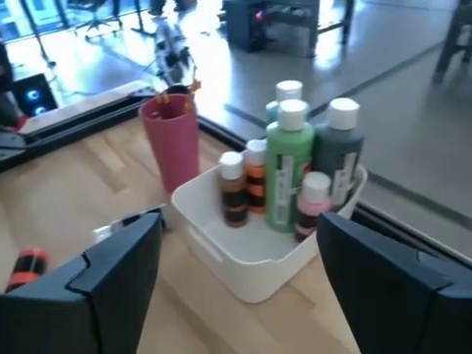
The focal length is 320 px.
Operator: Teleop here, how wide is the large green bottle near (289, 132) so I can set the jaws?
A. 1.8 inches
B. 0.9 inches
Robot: A.
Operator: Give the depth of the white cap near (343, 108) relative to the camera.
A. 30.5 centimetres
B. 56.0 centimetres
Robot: A.
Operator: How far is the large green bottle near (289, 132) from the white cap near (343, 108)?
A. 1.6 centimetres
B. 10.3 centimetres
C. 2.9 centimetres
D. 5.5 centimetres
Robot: D.
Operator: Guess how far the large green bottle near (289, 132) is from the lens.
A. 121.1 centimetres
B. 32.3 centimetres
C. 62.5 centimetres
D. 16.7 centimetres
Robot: B.
